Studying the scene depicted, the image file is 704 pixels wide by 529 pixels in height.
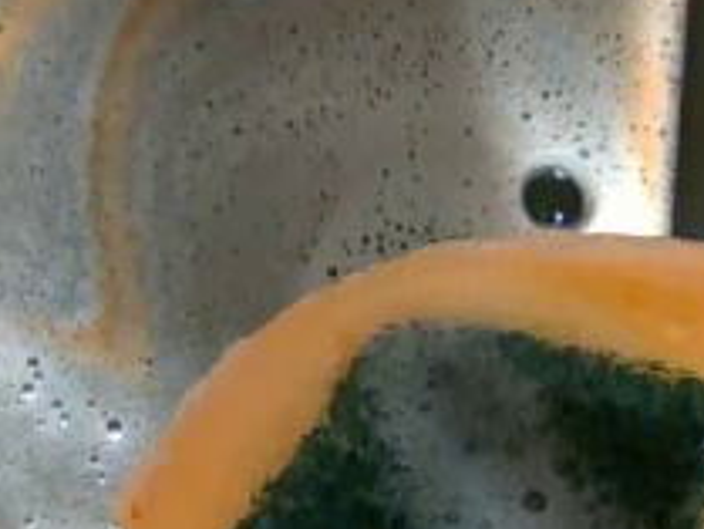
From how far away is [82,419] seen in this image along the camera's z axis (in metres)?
0.188

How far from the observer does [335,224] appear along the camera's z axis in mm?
191

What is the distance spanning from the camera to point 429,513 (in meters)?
0.075

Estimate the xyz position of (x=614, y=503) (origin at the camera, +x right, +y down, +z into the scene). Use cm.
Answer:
(1.9, 1.7, 7.5)

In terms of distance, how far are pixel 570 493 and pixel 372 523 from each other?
14mm

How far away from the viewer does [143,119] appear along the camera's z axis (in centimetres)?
18.8

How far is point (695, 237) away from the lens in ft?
0.641

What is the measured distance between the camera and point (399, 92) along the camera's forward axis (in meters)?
0.192

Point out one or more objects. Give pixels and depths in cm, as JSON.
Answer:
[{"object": "sponge", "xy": [453, 483], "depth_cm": 7.5}]

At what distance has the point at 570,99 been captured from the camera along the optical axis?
0.194m

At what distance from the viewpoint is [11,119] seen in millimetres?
187

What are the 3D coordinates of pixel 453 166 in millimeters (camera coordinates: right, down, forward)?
(18, -17, 192)

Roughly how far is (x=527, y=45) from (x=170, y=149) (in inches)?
2.54
